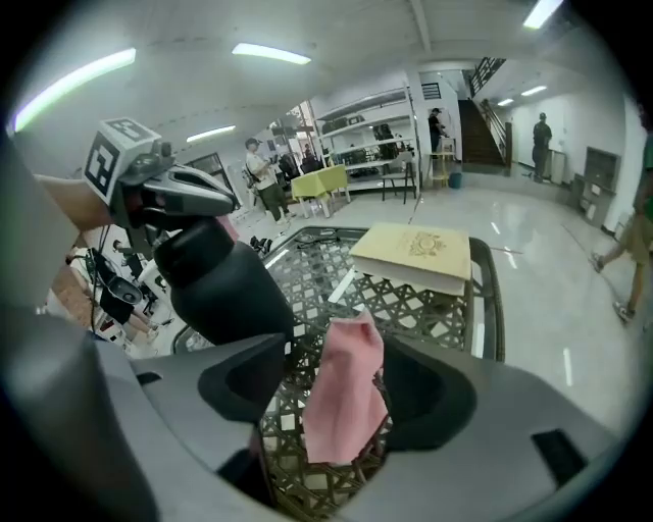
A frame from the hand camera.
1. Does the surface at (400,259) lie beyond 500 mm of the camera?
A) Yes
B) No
B)
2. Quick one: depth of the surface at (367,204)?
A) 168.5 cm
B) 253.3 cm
B)
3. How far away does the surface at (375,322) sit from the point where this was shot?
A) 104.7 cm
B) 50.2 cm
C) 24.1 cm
C)
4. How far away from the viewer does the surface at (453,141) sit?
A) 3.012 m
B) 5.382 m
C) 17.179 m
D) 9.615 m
A)
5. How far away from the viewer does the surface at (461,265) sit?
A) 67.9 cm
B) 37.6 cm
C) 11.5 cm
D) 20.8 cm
D)
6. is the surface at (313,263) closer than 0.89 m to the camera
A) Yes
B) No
A)
